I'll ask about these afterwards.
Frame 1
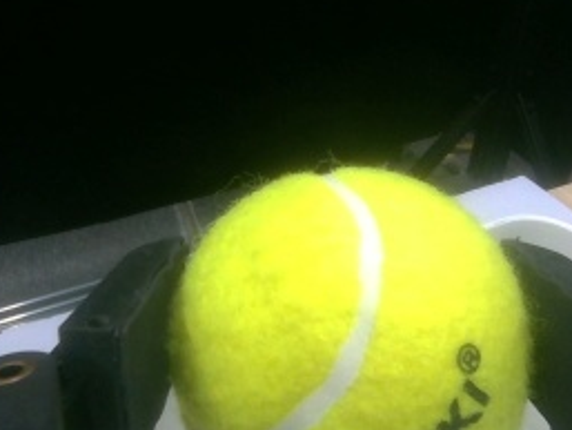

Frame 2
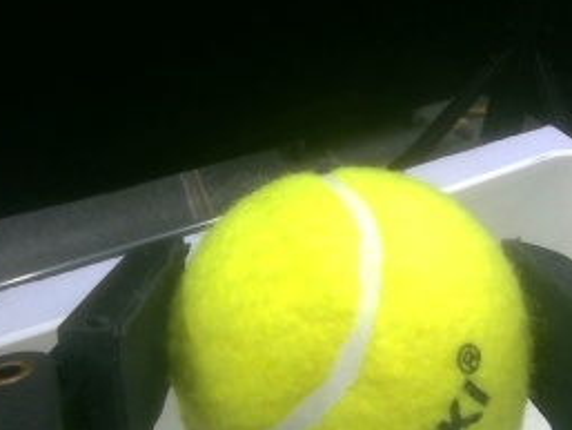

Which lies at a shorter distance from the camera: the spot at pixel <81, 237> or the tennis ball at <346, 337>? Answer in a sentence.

I'd say the tennis ball at <346, 337>.

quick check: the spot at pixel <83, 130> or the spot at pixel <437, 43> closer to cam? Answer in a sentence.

Pretty sure it's the spot at pixel <83, 130>.

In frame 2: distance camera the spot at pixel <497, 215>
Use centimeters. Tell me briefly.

About 17 cm from the camera.

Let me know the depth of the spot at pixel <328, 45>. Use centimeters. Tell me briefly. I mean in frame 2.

Looks like 106 cm.

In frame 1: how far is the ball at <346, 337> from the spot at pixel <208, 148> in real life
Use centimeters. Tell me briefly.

About 108 cm, straight-line.

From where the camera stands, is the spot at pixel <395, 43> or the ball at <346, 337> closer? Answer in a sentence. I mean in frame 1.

That's the ball at <346, 337>.

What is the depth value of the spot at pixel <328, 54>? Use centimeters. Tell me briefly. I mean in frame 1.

105 cm from the camera.

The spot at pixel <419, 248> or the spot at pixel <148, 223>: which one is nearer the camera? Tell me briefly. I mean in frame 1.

Should be the spot at pixel <419, 248>.

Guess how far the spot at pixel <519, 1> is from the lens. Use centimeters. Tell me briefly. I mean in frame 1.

Roughly 111 cm.

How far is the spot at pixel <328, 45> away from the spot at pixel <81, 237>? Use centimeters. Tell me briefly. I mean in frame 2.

roughly 83 cm

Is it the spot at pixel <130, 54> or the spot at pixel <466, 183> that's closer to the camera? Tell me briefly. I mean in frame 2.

Going with the spot at pixel <466, 183>.

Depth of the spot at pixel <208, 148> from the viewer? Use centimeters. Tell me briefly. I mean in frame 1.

111 cm, roughly.

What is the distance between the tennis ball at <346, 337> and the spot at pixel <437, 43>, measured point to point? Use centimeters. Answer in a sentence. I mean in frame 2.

The distance is about 123 cm.

